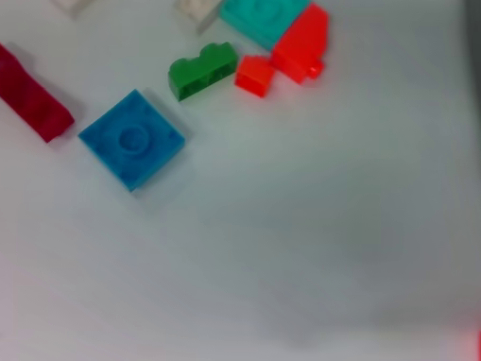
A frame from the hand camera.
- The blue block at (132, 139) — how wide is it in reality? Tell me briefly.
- The physical width of the blue block at (132, 139) comes out to 3.0 cm.
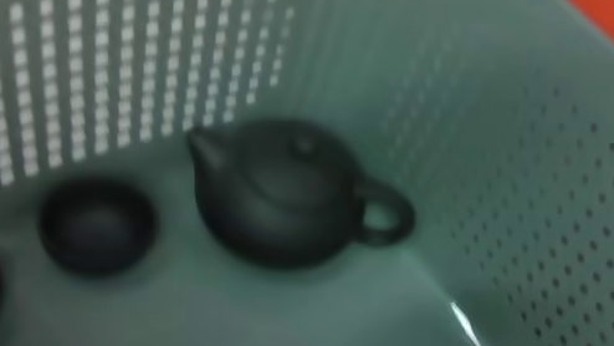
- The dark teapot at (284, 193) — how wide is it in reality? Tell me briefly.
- The physical width of the dark teapot at (284, 193) comes out to 8.7 cm.
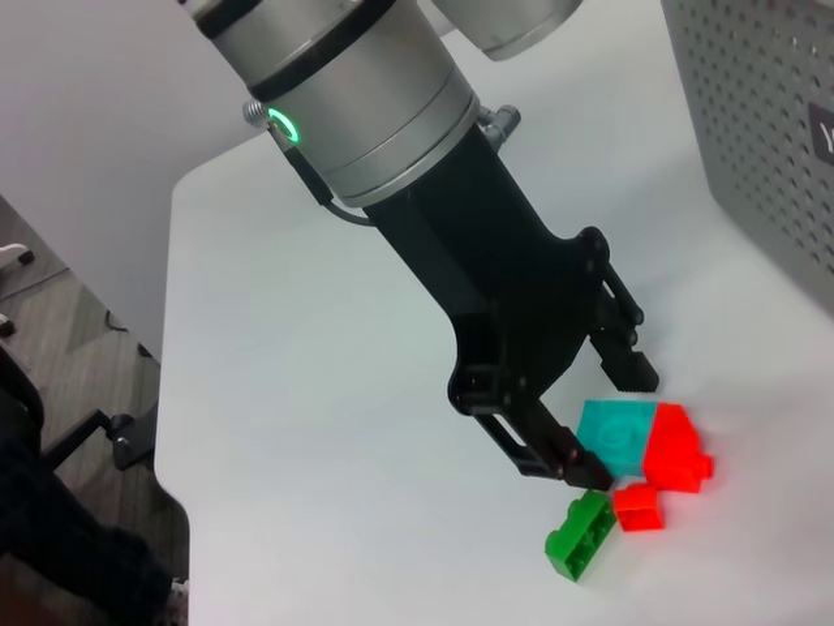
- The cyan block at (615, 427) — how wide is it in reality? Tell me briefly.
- The physical width of the cyan block at (615, 427) comes out to 2.8 cm.
